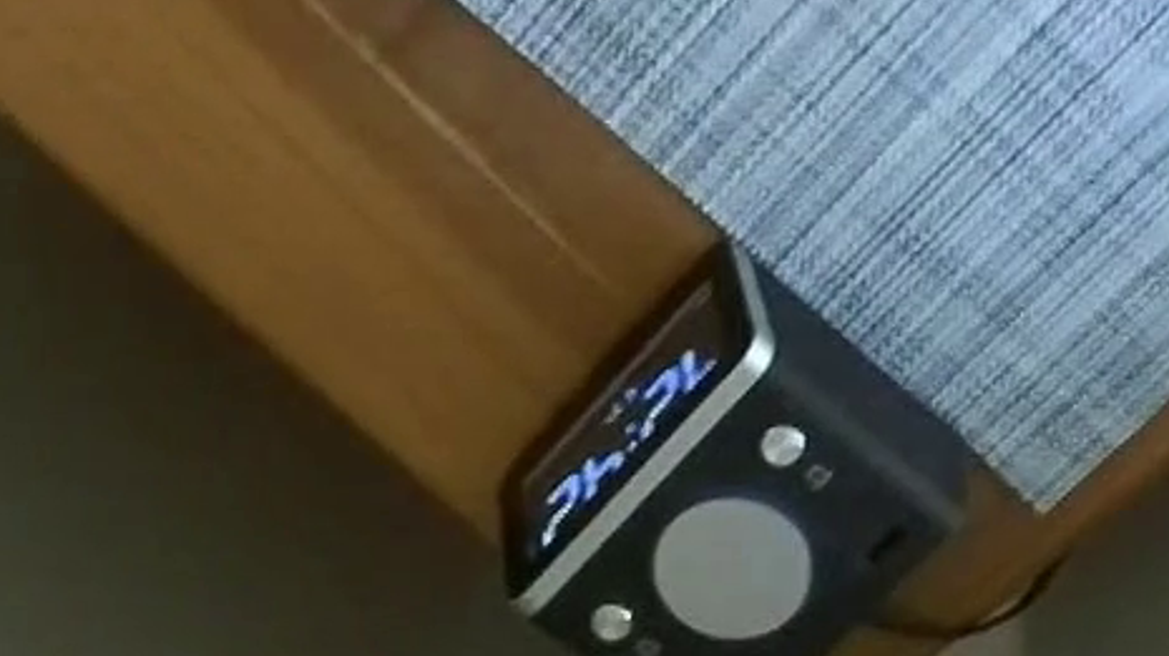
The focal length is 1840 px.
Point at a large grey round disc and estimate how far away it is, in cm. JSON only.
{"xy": [730, 569], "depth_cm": 45.4}
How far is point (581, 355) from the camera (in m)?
0.504
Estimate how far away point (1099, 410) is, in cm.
50.4
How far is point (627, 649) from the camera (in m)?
0.466
